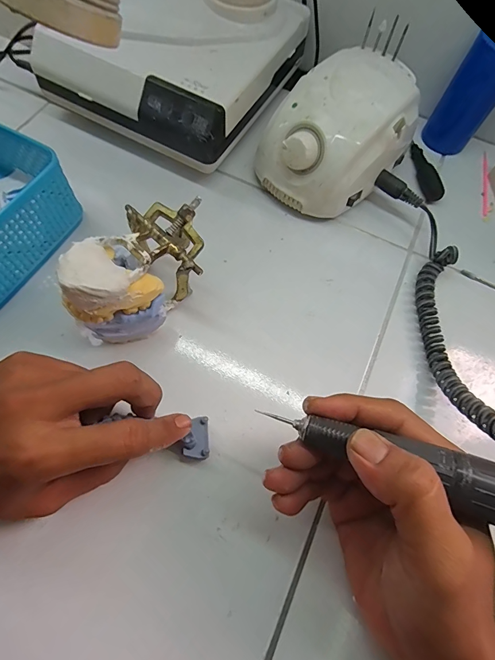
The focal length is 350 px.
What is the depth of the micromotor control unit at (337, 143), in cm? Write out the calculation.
Edges: (397, 58), (284, 203)
Actual size ≈ 16.9 cm
Size in the image = √((397 − 284)² + (203 − 58)²) = 184 px
Depth = focal length × actual size ÷ size in the image = 350 × 16.9 ÷ 184 = 32.1 cm
